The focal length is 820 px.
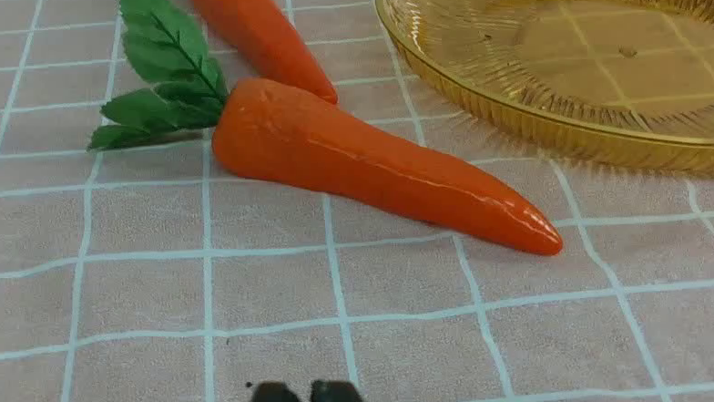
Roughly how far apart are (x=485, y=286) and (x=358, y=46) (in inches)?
6.77

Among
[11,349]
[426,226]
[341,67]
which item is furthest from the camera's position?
[341,67]

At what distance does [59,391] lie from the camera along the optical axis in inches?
9.98

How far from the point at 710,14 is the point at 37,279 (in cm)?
35.4

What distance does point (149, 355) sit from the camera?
0.265 m

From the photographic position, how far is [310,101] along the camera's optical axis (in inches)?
12.96

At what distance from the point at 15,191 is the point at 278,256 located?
0.115 meters

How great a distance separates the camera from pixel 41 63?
0.405 m

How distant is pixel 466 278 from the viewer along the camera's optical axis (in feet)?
0.973

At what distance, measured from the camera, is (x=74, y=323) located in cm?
27.5

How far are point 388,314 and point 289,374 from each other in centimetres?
4.2

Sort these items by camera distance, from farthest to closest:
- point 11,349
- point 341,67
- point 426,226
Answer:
point 341,67, point 426,226, point 11,349

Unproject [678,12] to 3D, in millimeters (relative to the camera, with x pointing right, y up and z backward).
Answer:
(165, 97, -447)

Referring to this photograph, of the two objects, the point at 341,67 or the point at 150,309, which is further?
the point at 341,67

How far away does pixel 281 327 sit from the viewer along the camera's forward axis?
0.276 metres

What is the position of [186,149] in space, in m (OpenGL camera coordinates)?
(-0.074, 0.022, -0.351)

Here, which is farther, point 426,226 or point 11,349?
point 426,226

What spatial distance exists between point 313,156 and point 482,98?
0.250 ft

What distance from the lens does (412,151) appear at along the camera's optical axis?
316 millimetres

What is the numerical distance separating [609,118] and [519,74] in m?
0.049

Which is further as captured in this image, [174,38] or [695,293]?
[174,38]

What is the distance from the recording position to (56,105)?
376 millimetres

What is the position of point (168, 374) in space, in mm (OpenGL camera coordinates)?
(-61, -56, -260)
